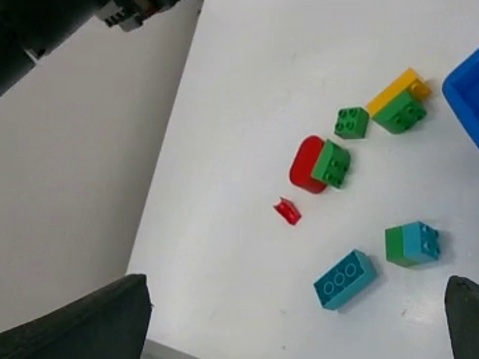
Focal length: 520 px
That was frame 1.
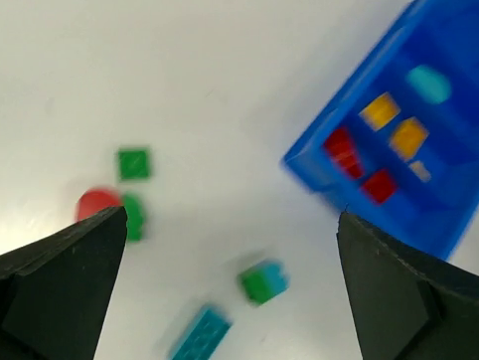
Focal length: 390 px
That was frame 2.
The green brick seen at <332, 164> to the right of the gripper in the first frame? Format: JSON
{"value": true}
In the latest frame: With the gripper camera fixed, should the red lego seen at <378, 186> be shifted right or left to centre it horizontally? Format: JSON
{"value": "left"}
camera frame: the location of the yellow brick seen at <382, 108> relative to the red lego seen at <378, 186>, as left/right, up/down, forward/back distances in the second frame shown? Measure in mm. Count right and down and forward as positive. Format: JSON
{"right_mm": 13, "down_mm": -97, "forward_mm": 23}
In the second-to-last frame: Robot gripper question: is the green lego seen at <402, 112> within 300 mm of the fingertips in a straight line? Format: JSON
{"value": false}
